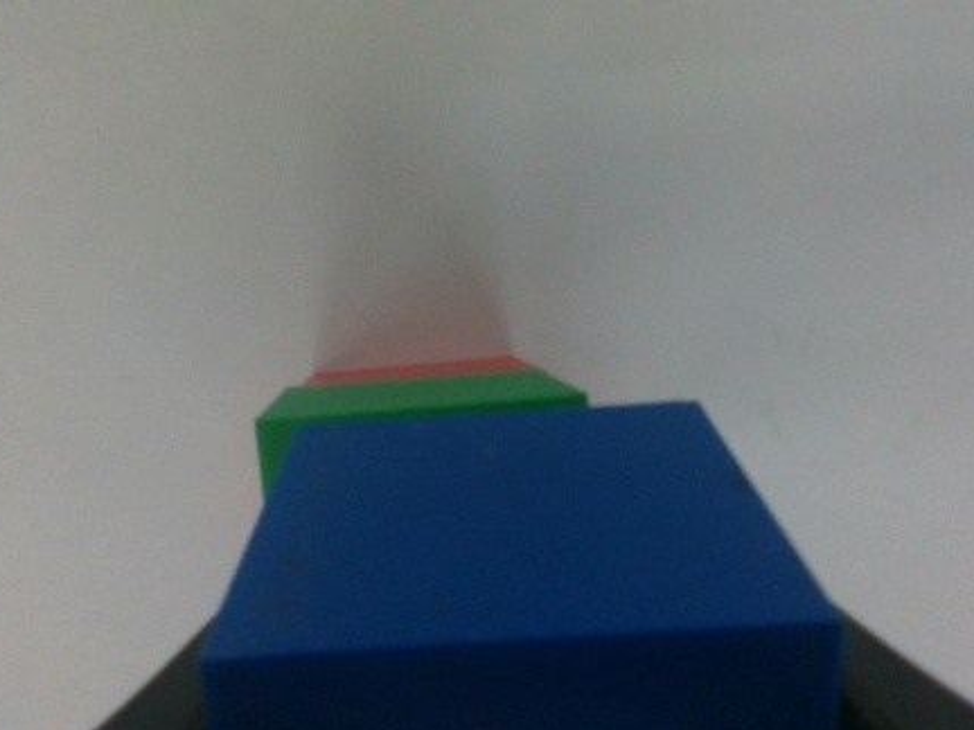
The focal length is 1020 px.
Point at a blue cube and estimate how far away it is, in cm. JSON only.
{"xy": [528, 627], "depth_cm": 8.4}
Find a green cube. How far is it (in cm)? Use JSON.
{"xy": [519, 390], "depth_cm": 19.8}
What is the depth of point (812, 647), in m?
0.091
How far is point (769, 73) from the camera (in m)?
0.253
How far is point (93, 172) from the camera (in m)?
0.249
